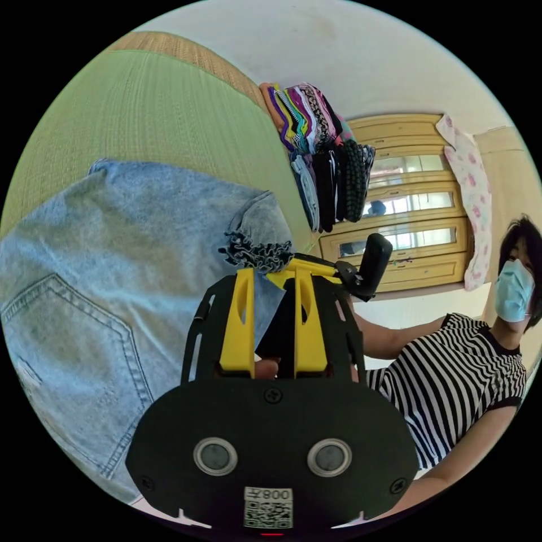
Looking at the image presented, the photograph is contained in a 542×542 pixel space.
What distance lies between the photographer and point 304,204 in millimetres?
922

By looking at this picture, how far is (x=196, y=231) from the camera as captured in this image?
25.7cm

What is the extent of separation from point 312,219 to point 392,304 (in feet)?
6.111

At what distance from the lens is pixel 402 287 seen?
6.025ft

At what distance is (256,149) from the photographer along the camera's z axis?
1.636ft

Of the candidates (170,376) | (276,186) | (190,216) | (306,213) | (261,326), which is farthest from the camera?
(306,213)

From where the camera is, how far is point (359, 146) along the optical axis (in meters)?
0.657

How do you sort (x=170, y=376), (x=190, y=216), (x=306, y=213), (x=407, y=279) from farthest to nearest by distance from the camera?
(x=407, y=279) → (x=306, y=213) → (x=190, y=216) → (x=170, y=376)

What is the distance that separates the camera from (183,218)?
0.235 metres

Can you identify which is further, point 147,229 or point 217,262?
point 217,262

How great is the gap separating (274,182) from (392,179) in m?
1.693

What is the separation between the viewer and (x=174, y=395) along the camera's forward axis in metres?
0.044

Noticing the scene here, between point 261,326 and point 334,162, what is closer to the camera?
point 261,326

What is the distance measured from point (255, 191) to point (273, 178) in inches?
9.46

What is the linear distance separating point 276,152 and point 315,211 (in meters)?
0.418

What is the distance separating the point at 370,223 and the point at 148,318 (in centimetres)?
210.9

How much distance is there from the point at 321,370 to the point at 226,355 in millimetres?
44

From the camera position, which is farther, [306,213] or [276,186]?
[306,213]

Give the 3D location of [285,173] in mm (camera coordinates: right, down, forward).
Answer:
(61, -545, 736)

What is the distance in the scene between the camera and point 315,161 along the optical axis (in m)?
0.788

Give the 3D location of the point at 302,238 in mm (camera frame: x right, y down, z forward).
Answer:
(149, -197, 809)

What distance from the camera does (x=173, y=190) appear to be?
209 mm

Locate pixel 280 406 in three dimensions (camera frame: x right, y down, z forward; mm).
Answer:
(2, 45, 44)
